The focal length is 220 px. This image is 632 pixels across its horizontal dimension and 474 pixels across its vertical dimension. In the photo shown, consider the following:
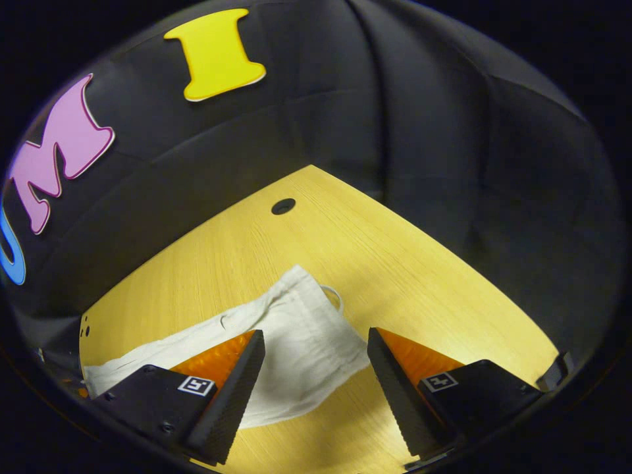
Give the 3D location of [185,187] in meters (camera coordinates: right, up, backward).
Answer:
(-0.278, 0.124, -0.381)

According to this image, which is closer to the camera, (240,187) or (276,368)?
(276,368)

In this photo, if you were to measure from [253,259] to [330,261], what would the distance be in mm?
130

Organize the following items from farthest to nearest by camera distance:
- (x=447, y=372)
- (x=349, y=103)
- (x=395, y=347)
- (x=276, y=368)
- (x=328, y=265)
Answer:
(x=349, y=103) > (x=328, y=265) > (x=276, y=368) > (x=395, y=347) > (x=447, y=372)

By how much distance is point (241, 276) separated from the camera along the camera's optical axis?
0.305m

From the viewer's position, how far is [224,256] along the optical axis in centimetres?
35.7

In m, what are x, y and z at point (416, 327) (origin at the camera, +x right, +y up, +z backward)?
(0.100, -0.100, -0.174)

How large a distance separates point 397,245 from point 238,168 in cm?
37.5

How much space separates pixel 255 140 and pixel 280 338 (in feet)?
1.382

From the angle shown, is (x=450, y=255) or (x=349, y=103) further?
(x=349, y=103)

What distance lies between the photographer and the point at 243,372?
0.083 metres

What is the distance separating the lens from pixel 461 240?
0.467 meters

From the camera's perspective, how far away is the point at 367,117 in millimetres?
393

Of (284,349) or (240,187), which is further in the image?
(240,187)

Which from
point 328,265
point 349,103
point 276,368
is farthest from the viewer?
point 349,103

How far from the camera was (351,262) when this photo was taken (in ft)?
0.860

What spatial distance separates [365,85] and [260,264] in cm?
46.5

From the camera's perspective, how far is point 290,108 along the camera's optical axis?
1.246ft

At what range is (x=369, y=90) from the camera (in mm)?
344

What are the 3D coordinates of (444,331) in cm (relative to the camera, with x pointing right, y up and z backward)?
(12.6, -10.3, -15.9)

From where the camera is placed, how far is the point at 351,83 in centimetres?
34.2

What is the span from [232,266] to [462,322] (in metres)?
0.335

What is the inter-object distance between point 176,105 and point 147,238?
1.150 feet
